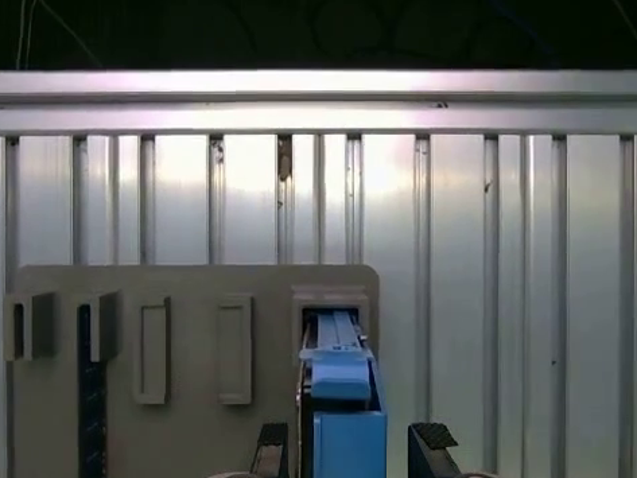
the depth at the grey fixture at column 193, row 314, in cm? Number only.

30.1

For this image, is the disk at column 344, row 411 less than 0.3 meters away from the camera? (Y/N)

Y

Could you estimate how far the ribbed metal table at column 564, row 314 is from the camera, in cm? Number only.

31.3

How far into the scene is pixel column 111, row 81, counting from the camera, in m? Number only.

0.309

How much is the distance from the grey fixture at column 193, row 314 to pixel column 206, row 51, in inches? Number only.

38.0

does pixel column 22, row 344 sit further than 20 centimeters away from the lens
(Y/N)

Y

